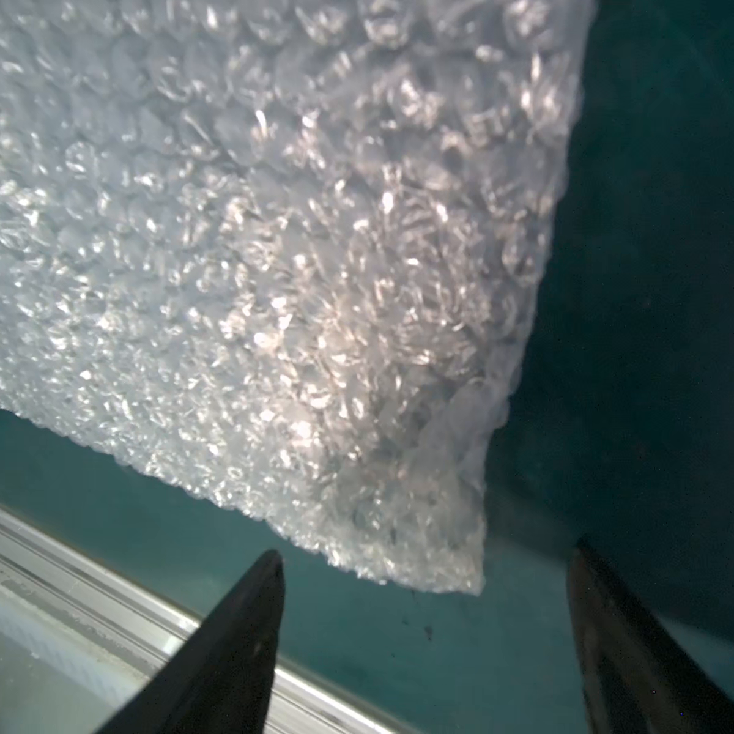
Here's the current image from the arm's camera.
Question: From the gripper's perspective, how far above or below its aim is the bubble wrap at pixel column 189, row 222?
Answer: up: 0.073 m

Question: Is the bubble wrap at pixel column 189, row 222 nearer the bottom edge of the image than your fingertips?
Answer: no

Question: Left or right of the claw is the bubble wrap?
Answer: left

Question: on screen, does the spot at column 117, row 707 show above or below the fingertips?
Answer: below

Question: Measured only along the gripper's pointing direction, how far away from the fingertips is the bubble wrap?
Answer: 0.024 m

